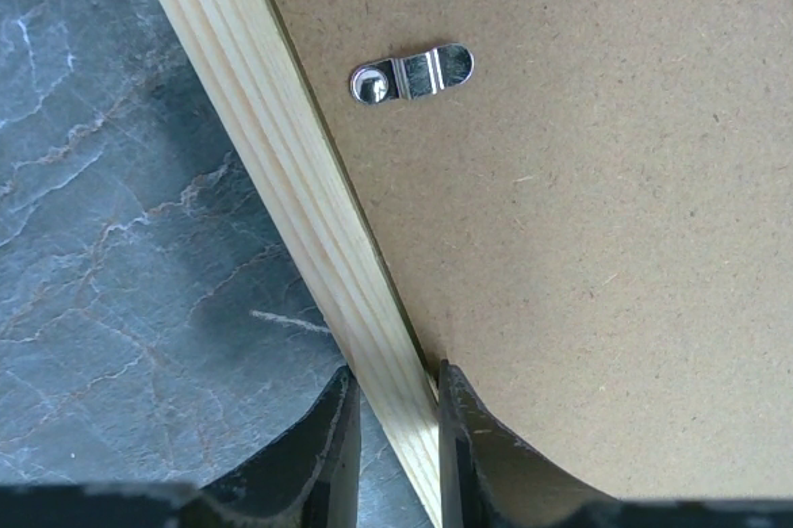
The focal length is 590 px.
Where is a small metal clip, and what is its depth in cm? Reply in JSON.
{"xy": [417, 76], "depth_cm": 11.6}
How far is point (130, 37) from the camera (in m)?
0.107
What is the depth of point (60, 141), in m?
0.114
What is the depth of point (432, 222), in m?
0.136
